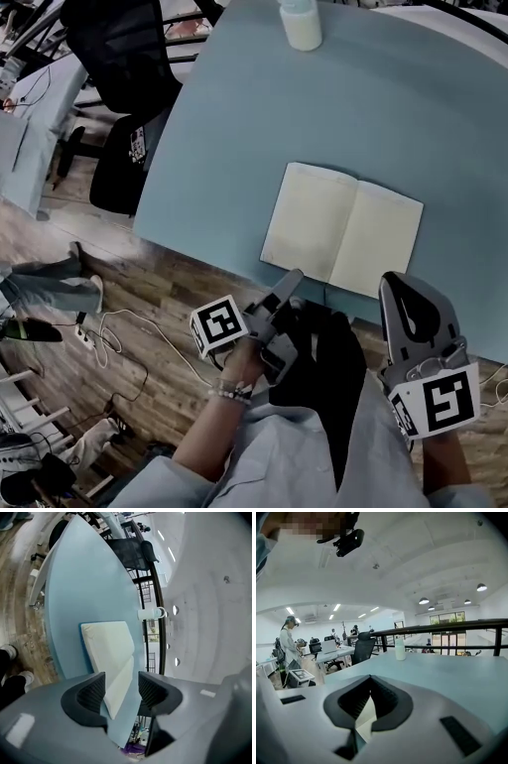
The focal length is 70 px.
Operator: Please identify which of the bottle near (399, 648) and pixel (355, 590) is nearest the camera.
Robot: the bottle near (399, 648)
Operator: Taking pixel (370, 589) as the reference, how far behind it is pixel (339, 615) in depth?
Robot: 2.23 metres
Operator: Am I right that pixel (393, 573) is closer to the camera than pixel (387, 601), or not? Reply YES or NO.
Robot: YES
